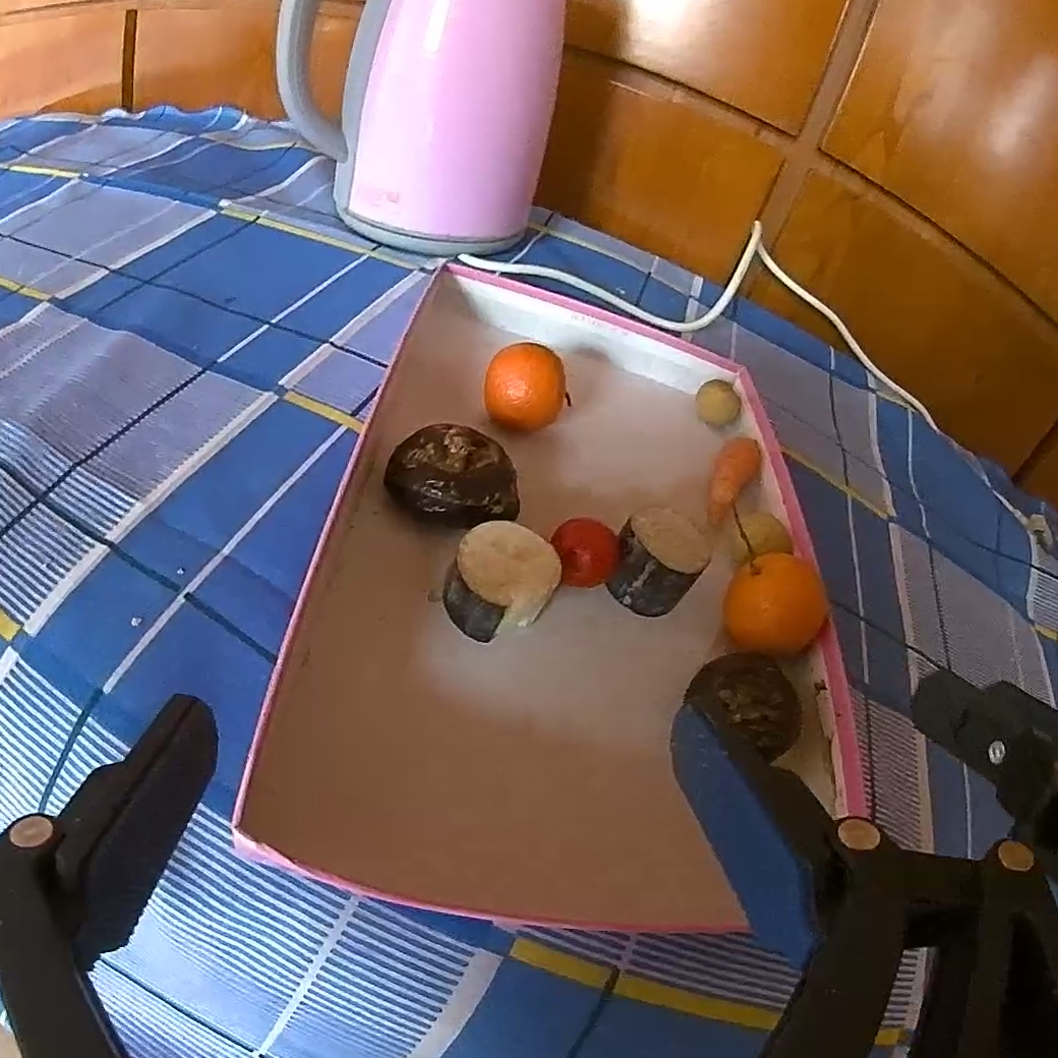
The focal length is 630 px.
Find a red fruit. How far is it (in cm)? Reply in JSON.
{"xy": [583, 550], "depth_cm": 21.0}
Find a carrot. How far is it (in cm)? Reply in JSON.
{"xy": [736, 476], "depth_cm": 27.6}
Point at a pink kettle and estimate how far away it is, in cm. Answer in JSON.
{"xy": [438, 72], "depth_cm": 30.6}
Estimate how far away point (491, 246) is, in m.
0.401
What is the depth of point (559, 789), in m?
0.173
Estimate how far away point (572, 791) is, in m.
0.173
